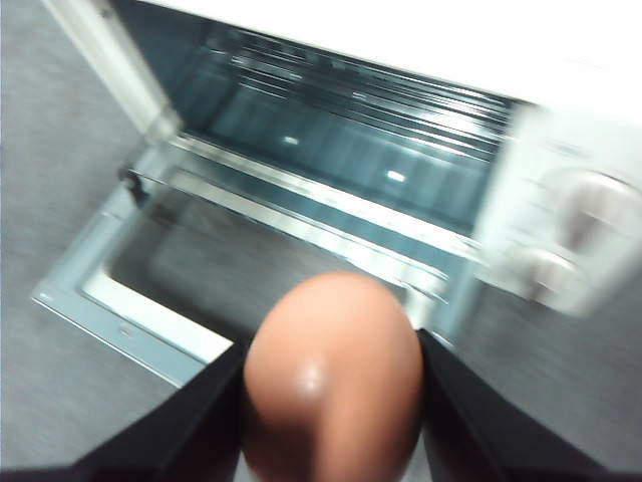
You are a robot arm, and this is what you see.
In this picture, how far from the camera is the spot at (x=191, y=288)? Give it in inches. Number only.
14.7
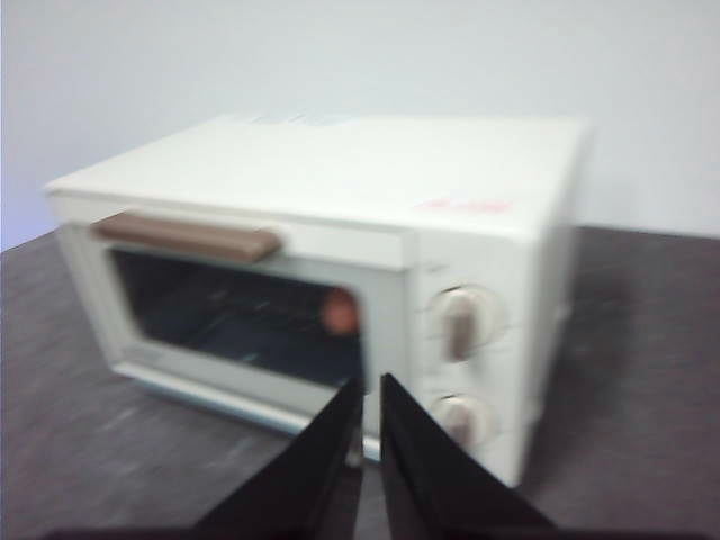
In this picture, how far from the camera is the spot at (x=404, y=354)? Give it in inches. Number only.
11.9
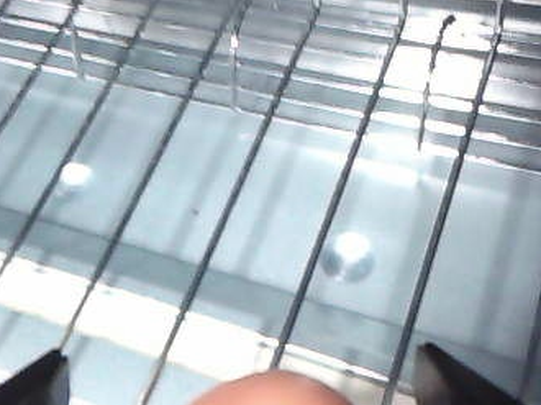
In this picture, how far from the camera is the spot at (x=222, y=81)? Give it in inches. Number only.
10.3
